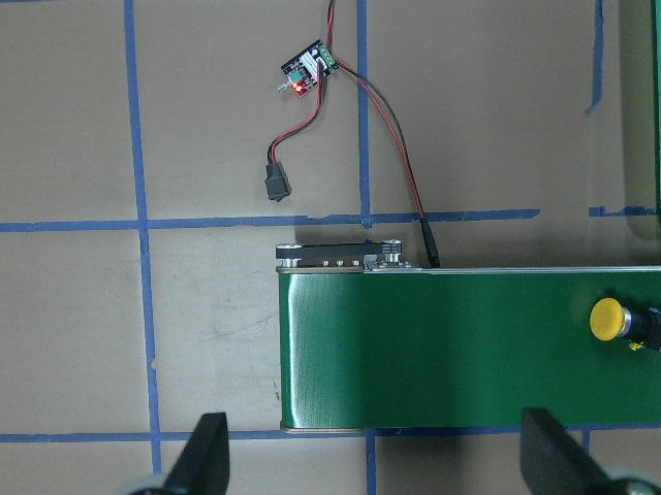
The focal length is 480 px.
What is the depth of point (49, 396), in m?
0.533
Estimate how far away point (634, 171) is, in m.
0.505
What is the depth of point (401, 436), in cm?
53.5
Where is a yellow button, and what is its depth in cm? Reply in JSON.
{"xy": [606, 317], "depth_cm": 43.5}
